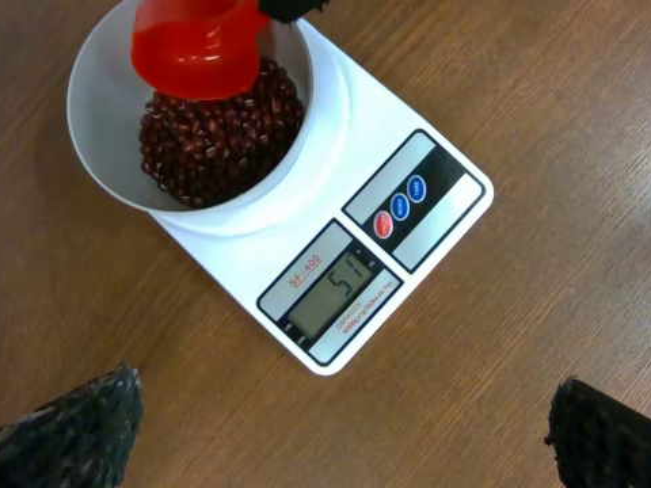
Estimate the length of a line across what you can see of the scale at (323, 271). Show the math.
True size: about 15.0 cm
Edges: (232, 294), (403, 103)
Apparent size = sqrt((403 - 232)^2 + (294 - 103)^2) = 256 px
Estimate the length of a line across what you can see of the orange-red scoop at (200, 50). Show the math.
True size: about 5.3 cm
Edges: (132, 50), (257, 50)
Apparent size = 257 - 132 = 125 px
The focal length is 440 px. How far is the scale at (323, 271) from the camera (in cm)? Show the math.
Depth = focal length * true size / apparent size = 440 * 15.0 / 256 = 25.8 cm
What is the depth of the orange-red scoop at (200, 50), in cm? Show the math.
Depth = focal length * true size / apparent size = 440 * 5.3 / 125 = 18.7 cm
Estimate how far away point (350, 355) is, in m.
0.251
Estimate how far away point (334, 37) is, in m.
0.297
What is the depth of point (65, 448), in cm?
7.1
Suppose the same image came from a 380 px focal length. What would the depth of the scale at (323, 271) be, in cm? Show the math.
Depth = focal length * true size / apparent size = 380 * 15.0 / 256 = 22.3 cm
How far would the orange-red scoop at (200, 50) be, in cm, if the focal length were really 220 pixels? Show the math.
Depth = focal length * true size / apparent size = 220 * 5.3 / 125 = 9.3 cm
